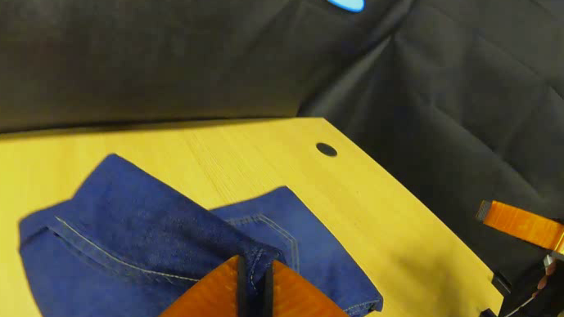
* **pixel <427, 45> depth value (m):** 0.681
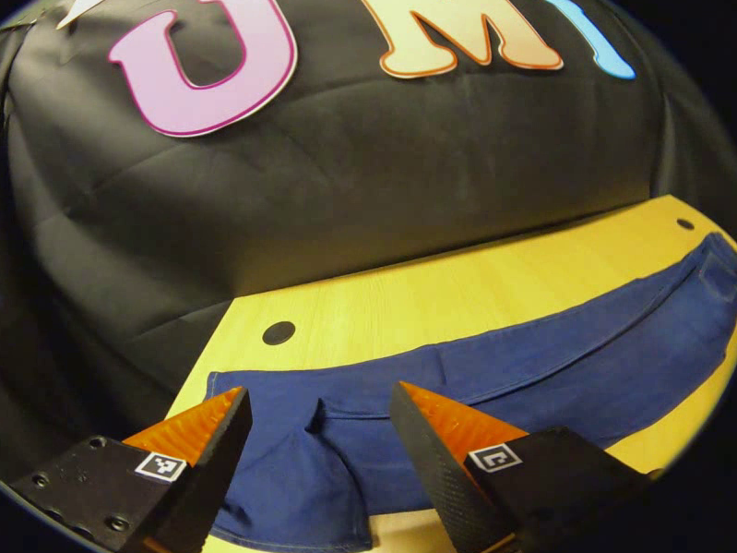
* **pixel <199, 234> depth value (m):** 0.443
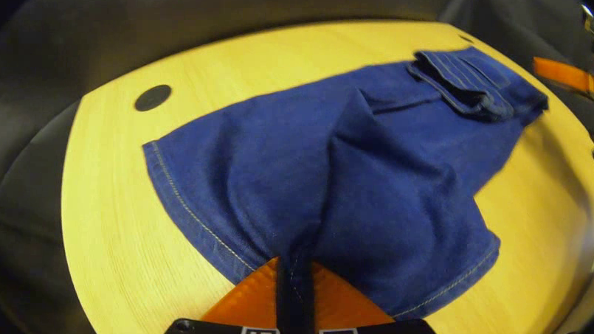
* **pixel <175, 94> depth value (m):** 0.275
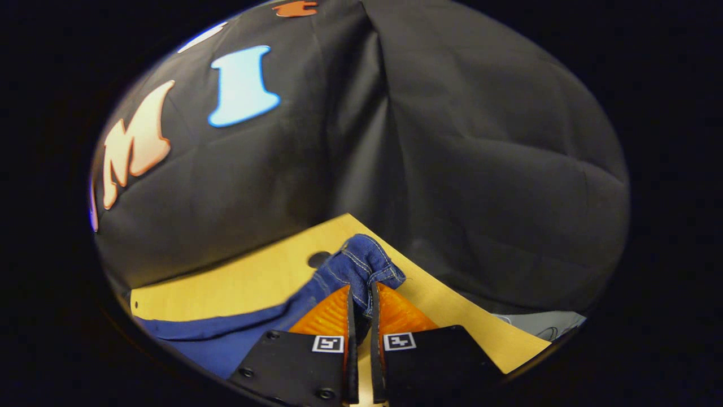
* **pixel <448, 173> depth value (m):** 0.555
